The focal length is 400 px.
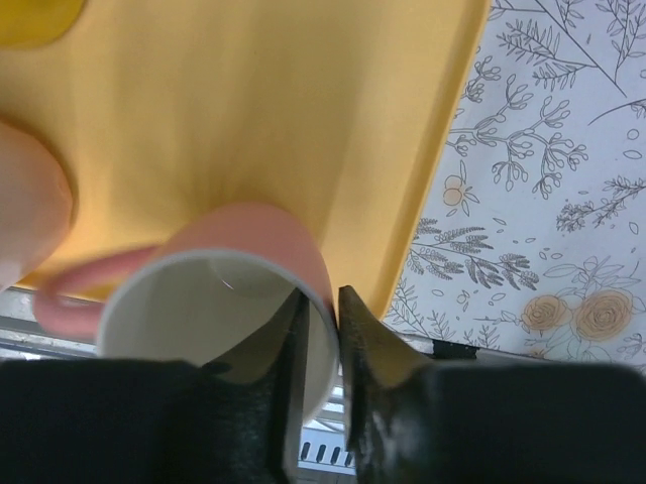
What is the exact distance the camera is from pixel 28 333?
24.4 centimetres

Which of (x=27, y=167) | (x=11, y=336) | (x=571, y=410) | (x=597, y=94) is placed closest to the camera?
(x=571, y=410)

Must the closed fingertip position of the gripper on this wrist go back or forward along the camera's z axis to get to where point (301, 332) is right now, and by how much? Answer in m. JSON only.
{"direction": "back", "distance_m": 0.038}

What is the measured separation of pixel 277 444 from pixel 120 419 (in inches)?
1.47

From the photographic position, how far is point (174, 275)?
174 mm

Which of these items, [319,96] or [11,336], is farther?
[11,336]

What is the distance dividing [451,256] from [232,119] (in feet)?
0.48

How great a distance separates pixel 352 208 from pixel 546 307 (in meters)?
0.14

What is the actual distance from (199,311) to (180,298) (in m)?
0.01

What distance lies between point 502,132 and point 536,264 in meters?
0.09

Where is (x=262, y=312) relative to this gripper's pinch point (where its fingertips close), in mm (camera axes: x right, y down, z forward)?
(-34, 17, 66)

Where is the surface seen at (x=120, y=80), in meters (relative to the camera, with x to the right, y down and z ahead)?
(-0.101, -0.082, 0.192)

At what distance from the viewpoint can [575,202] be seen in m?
0.23

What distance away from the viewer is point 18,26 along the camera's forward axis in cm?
15.8

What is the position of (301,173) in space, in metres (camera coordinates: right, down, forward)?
(-0.014, -0.039, 0.212)

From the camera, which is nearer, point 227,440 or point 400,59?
point 227,440

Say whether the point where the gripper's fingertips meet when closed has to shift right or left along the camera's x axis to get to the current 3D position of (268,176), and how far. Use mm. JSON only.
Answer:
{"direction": "left", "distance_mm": 30}

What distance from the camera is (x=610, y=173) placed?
8.71 inches

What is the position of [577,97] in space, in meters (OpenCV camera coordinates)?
(0.132, -0.079, 0.205)

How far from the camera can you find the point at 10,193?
0.16 meters

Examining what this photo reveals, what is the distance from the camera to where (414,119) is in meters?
0.20

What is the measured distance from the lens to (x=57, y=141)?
202 millimetres

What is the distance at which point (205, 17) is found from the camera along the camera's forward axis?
184 millimetres

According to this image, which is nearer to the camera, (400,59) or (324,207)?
(400,59)

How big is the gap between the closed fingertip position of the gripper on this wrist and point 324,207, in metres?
0.08

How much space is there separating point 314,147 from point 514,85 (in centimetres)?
10.8

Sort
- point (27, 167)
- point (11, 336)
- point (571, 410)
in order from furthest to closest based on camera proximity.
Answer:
1. point (11, 336)
2. point (27, 167)
3. point (571, 410)
